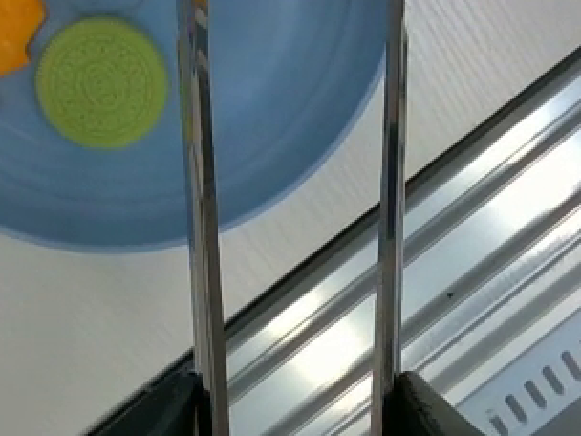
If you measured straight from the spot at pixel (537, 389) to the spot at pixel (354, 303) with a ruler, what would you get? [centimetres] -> ~10.1 centimeters
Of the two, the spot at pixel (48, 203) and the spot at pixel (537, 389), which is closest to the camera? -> the spot at pixel (48, 203)
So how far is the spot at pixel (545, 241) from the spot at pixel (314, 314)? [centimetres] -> ~10.6 centimeters
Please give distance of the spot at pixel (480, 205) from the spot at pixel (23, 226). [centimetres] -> ~18.2 centimeters
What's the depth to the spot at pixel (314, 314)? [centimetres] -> ~31.3 centimeters
